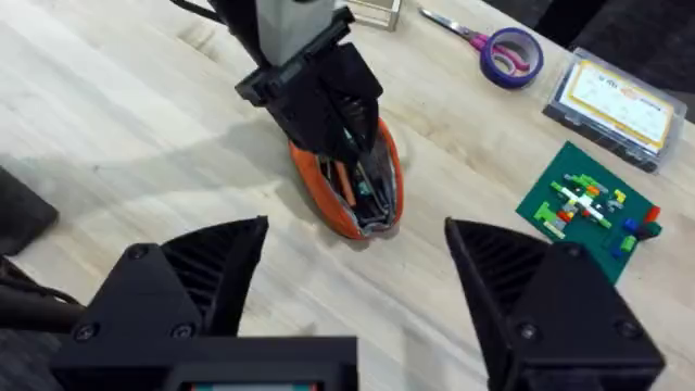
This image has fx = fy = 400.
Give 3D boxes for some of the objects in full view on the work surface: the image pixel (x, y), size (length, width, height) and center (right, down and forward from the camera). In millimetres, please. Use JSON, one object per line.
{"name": "green building block baseplate", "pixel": [577, 199], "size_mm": [160, 157, 29], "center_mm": [351, 13, 566]}

